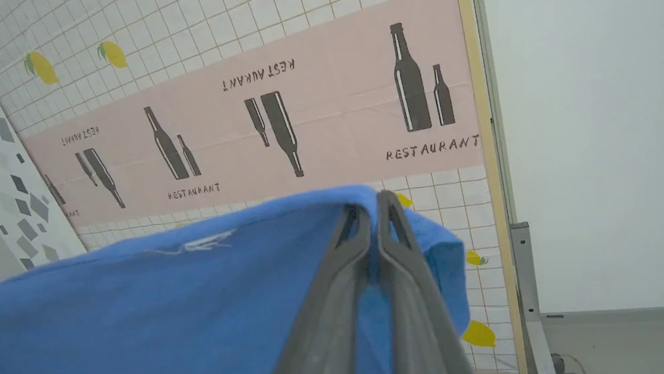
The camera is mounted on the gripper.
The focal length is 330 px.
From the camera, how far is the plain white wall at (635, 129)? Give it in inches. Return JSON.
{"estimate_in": 23.8}
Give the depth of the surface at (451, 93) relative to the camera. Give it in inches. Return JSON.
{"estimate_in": 21.2}
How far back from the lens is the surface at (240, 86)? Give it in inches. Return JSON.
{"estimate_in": 26.6}
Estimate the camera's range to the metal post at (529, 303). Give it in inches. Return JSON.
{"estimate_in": 31.8}
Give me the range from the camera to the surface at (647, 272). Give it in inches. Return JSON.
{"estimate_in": 28.3}
